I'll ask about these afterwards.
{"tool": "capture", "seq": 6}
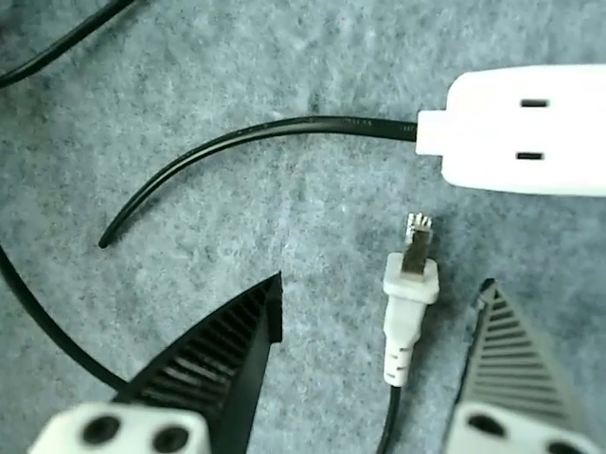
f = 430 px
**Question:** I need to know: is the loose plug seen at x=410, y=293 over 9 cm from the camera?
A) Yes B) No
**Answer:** A

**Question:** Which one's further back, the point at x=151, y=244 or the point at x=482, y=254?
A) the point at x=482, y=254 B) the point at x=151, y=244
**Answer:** B

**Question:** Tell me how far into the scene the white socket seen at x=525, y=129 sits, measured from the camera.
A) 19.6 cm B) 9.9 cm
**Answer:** B

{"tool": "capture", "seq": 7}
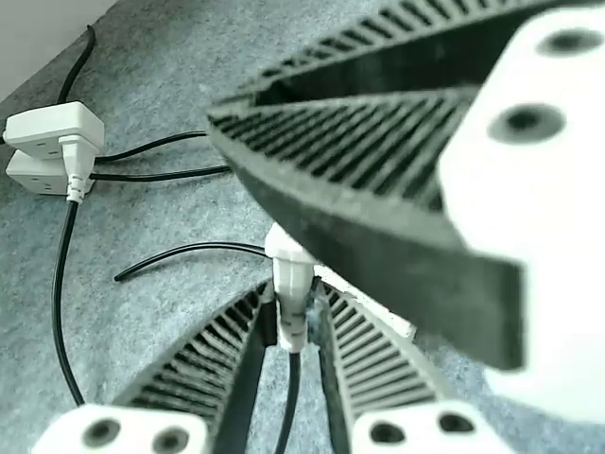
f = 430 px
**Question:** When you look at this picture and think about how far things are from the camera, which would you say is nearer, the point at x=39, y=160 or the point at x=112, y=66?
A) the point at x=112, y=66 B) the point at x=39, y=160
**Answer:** B

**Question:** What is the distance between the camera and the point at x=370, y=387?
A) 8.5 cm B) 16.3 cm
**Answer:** A

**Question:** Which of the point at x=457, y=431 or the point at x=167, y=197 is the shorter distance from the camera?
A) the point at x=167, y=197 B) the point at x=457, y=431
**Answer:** B

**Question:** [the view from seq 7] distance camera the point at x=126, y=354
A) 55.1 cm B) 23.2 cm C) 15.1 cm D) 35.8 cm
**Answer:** B

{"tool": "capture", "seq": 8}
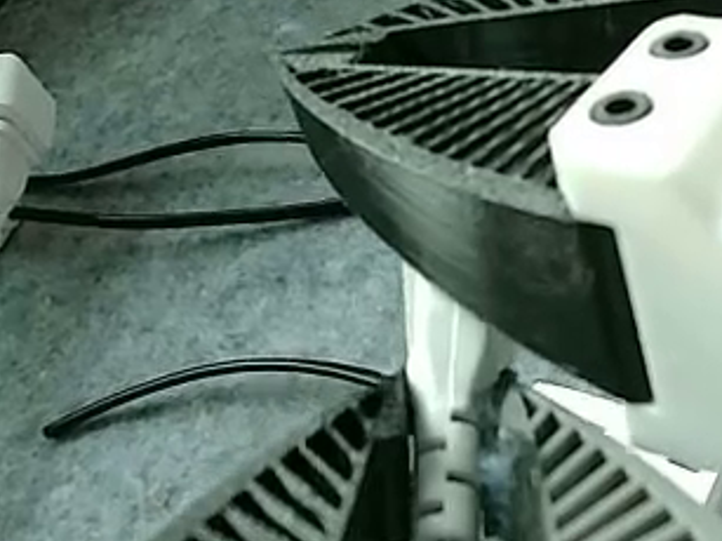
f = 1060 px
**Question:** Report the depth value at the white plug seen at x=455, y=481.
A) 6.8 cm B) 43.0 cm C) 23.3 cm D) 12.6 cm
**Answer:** D

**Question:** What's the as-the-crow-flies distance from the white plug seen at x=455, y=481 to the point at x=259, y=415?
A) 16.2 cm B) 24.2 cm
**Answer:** A

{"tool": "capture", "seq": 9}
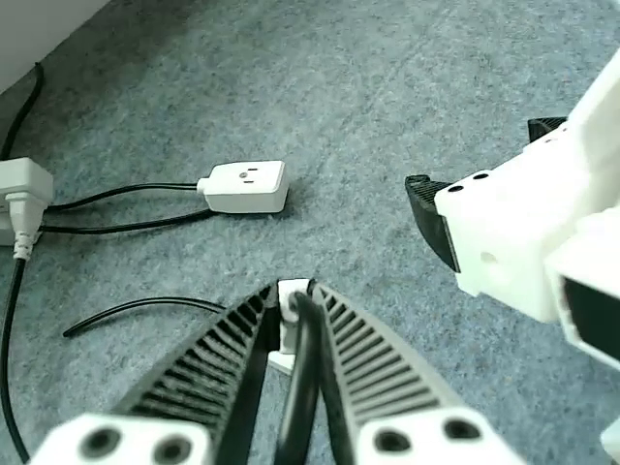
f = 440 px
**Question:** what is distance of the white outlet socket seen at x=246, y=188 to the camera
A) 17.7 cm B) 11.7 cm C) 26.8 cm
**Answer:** C

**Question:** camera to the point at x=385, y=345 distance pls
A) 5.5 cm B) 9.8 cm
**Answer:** B

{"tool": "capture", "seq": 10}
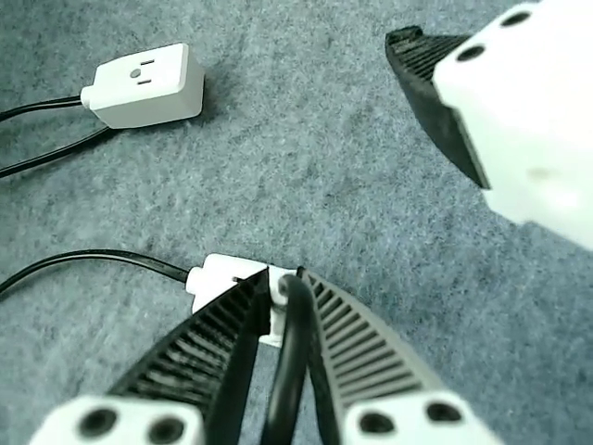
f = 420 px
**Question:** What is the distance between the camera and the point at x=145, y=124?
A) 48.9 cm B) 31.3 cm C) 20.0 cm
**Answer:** C

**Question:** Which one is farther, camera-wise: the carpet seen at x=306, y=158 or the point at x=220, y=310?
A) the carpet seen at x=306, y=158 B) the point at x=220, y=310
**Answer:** A

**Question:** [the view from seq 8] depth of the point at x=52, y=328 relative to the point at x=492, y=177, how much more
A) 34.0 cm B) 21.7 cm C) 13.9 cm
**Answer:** B

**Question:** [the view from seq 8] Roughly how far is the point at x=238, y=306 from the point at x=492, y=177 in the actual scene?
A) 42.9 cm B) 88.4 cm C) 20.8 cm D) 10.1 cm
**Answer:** C

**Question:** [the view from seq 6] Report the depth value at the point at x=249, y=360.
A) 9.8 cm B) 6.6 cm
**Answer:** A

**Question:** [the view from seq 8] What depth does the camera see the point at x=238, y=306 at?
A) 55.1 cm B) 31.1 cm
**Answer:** B

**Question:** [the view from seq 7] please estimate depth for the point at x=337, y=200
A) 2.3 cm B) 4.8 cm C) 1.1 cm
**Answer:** B

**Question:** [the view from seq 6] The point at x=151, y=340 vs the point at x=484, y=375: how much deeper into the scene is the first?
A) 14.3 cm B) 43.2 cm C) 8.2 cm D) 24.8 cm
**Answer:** C

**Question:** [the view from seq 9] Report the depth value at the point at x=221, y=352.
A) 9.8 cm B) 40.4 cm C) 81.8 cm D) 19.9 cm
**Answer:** A

